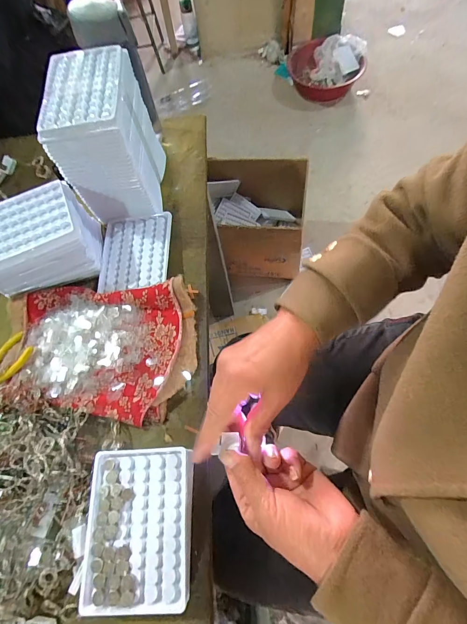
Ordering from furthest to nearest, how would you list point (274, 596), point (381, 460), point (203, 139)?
1. point (203, 139)
2. point (274, 596)
3. point (381, 460)

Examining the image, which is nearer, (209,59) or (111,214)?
(111,214)

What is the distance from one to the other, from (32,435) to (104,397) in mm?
75

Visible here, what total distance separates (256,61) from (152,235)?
181.5cm

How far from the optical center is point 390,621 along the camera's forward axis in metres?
0.21

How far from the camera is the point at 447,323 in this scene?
0.20 m

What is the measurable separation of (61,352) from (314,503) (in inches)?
12.41

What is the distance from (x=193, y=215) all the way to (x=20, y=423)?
13.25 inches

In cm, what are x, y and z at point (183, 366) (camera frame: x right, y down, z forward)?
(-5.9, 6.4, 37.3)

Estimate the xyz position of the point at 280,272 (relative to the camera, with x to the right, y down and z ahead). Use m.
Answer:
(0.170, -0.143, 1.151)

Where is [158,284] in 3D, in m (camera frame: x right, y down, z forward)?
(-0.094, -0.034, 0.400)

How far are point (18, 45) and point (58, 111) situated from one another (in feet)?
1.61

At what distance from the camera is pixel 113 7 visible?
14.62 inches

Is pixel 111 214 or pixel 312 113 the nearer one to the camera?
pixel 111 214

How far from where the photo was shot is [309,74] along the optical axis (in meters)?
1.60

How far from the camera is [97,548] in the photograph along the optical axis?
0.29 m

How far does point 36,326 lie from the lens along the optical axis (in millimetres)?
398

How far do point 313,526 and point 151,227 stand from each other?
1.301 feet

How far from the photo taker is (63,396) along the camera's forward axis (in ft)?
1.18

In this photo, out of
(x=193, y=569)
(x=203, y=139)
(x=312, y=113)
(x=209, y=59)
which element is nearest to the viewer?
(x=193, y=569)

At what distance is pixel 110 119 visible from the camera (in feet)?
1.06

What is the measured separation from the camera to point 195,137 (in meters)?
0.53

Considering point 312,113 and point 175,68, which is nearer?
point 312,113
